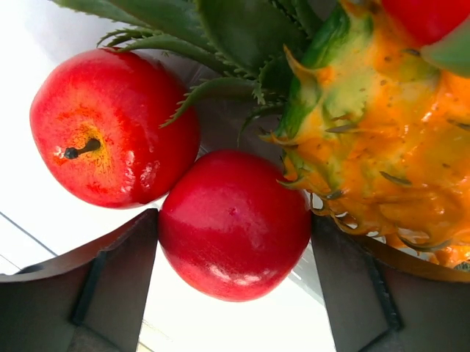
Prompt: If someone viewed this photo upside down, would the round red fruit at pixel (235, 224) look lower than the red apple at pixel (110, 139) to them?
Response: No.

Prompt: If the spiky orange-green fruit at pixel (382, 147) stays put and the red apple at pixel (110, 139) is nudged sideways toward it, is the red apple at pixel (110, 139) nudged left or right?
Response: Right.

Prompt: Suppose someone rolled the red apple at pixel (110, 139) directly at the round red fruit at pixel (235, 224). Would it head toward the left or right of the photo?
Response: Right.

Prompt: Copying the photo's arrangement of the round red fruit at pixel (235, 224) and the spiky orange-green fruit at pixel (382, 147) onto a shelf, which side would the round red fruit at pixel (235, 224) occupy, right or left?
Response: Left.

